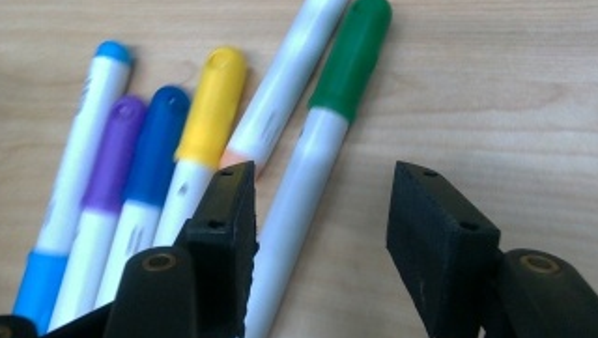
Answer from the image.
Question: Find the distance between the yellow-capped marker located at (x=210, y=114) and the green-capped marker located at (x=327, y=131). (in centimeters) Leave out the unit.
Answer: 4.3

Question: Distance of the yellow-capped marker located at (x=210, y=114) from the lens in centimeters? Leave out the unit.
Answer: 14.5

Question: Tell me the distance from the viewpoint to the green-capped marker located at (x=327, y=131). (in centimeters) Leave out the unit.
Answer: 13.3

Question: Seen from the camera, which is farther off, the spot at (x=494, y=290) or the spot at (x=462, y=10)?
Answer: spot at (x=462, y=10)

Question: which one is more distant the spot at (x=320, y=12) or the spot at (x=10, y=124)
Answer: spot at (x=10, y=124)

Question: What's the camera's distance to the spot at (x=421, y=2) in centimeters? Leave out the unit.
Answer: 15.3

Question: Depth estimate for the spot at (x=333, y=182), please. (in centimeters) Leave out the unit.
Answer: 14.4

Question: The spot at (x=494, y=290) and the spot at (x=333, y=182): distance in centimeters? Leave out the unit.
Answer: 7.7

